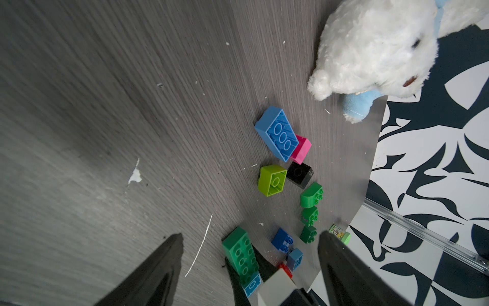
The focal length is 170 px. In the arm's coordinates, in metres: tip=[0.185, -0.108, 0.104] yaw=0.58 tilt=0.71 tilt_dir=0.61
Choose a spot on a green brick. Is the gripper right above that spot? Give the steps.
Green brick: pixel (236, 243)
Going straight down, the gripper lands at: (183, 170)
Gap right in the picture: about 0.043 m
Gap up in the picture: about -0.114 m
Picture right, in the arm's axes = (cos(yaw), sin(yaw)) = (cos(0.58), sin(0.58)) = (0.836, 0.548)
Picture up, in the arm's axes = (-sin(yaw), cos(yaw)) = (-0.548, 0.836)
Move = gap right * picture right + gap up * picture up = 0.043 * (0.836, 0.548) + (-0.114) * (-0.548, 0.836) = (0.098, -0.072) m
New position = tip + move = (0.185, -0.108) + (0.098, -0.072) = (0.283, -0.180) m
Length of the move = sqrt(0.098^2 + (-0.072)^2) = 0.122 m
Lined up (within 0.02 m)? 0.122 >= 0.02, so no
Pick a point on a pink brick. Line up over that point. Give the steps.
Pink brick: pixel (298, 156)
Going straight down, the gripper lands at: (183, 170)
Gap right in the picture: about 0.136 m
Gap up in the picture: about -0.022 m (as if seen from straight overhead; perspective puts the point's pixel above the landing spot)
Picture right, in the arm's axes = (cos(yaw), sin(yaw)) = (cos(0.58), sin(0.58)) = (0.836, 0.548)
Picture up, in the arm's axes = (-sin(yaw), cos(yaw)) = (-0.548, 0.836)
Move = gap right * picture right + gap up * picture up = 0.136 * (0.836, 0.548) + (-0.022) * (-0.548, 0.836) = (0.126, 0.056) m
New position = tip + move = (0.185, -0.108) + (0.126, 0.056) = (0.311, -0.052) m
Length of the move = sqrt(0.126^2 + 0.056^2) = 0.138 m
Lined up before the move (within 0.02 m)? 0.138 >= 0.02, so no
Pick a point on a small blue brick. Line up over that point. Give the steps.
Small blue brick: pixel (272, 126)
Going straight down, the gripper lands at: (183, 170)
Gap right in the picture: about 0.096 m
Gap up in the picture: about 0.024 m
Picture right, in the arm's axes = (cos(yaw), sin(yaw)) = (cos(0.58), sin(0.58)) = (0.836, 0.548)
Picture up, in the arm's axes = (-sin(yaw), cos(yaw)) = (-0.548, 0.836)
Move = gap right * picture right + gap up * picture up = 0.096 * (0.836, 0.548) + 0.024 * (-0.548, 0.836) = (0.067, 0.073) m
New position = tip + move = (0.185, -0.108) + (0.067, 0.073) = (0.252, -0.035) m
Length of the move = sqrt(0.067^2 + 0.073^2) = 0.099 m
Lined up before the move (within 0.02 m)? 0.099 >= 0.02, so no
